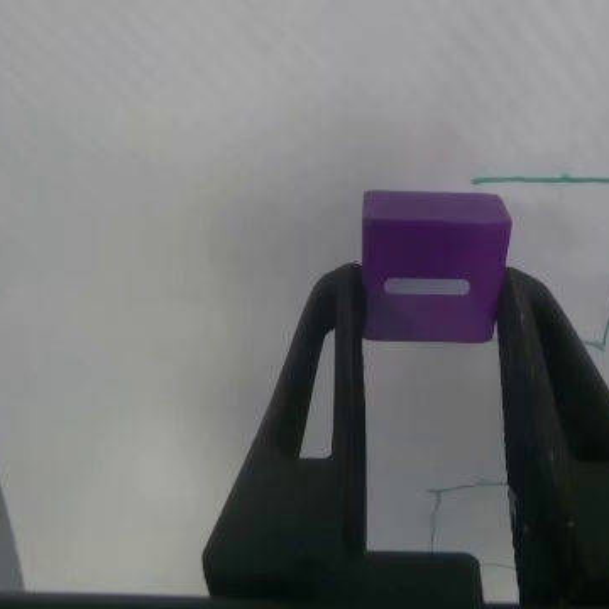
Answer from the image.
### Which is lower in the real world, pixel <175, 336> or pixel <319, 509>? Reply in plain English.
It's pixel <175, 336>.

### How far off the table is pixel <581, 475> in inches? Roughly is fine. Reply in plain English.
It's 3 inches up.

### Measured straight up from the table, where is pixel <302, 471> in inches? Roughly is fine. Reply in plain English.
Its height is 3 inches.

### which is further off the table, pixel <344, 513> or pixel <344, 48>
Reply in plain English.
It's pixel <344, 513>.

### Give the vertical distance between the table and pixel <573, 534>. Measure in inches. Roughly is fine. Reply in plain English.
Its height is 4 inches.

